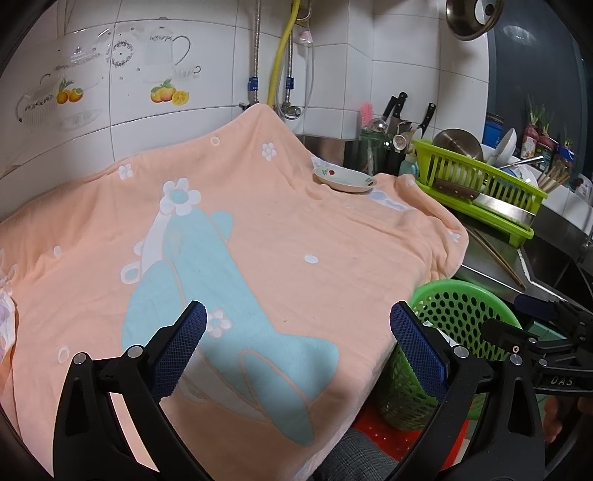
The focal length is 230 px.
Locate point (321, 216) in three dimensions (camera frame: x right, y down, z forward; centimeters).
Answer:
(4.6, -4.5, 45.1)

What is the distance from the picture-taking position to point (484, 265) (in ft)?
1.149

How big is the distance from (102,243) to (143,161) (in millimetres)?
188

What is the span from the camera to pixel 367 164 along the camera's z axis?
73.2 cm

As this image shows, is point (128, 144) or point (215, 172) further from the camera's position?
point (215, 172)

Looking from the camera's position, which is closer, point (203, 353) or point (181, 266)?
point (203, 353)

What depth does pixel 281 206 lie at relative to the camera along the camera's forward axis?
483mm

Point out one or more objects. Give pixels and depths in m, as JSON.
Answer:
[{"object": "peach towel", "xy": [260, 241], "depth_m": 0.377}]

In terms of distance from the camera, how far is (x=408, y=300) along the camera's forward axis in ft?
0.940

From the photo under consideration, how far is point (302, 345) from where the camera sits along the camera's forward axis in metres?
0.217

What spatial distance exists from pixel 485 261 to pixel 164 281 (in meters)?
0.586

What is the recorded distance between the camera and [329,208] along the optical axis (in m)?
0.481

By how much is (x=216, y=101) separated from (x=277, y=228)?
0.380 metres

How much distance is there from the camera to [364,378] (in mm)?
186

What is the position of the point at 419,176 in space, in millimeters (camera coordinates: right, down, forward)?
(337, -174, 555)

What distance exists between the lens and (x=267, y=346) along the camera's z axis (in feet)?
0.705

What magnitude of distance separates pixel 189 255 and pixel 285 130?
1.394ft

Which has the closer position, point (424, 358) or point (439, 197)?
point (424, 358)
